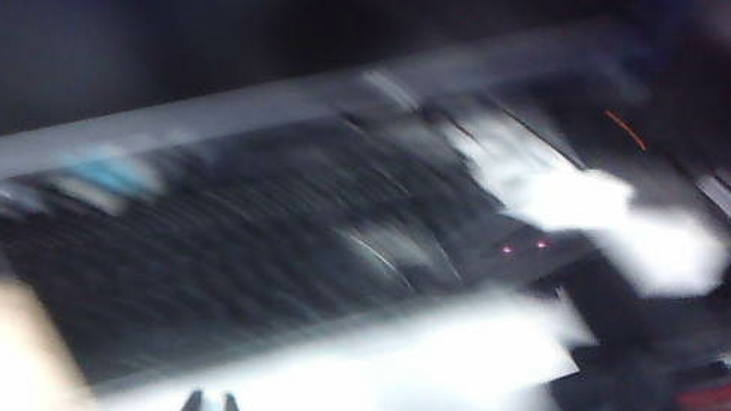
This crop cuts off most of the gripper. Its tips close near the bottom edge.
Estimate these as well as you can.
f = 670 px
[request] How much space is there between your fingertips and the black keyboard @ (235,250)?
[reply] 35.8 cm, roughly.
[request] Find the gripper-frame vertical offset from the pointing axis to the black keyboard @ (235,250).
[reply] You'd move 20.8 cm down.
